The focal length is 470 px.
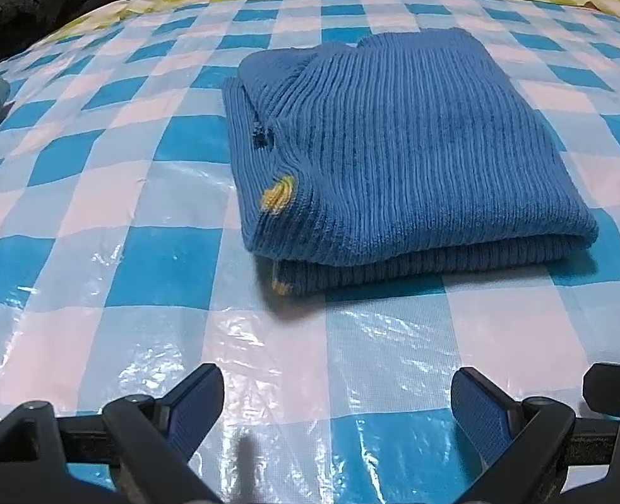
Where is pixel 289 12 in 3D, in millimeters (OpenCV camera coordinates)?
(-30, -308, 552)

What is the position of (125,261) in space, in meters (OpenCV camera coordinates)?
(-0.100, 0.005, 0.242)

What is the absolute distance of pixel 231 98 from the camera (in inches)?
12.20

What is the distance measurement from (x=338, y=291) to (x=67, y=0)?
0.875m

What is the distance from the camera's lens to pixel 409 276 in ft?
0.723

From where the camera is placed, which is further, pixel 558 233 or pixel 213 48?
pixel 213 48

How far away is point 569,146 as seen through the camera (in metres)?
0.288

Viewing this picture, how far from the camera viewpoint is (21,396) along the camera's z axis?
0.600ft

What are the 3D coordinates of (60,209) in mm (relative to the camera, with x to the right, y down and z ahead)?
(-164, -29, 278)

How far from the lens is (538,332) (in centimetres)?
19.0

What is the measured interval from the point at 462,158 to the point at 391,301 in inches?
3.13

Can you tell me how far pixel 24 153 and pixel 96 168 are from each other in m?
0.110

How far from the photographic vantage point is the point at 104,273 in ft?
0.779

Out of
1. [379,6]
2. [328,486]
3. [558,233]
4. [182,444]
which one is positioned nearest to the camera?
[182,444]

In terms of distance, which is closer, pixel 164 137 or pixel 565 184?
pixel 565 184

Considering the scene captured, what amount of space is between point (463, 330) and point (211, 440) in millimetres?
116

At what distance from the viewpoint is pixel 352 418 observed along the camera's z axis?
0.571 feet

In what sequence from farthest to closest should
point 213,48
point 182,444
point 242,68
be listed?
point 213,48
point 242,68
point 182,444

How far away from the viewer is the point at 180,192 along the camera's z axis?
10.84 inches

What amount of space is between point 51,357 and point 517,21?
61.0cm

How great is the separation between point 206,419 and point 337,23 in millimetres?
490

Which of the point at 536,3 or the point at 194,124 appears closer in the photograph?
the point at 194,124

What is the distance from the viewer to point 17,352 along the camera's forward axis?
0.663 ft
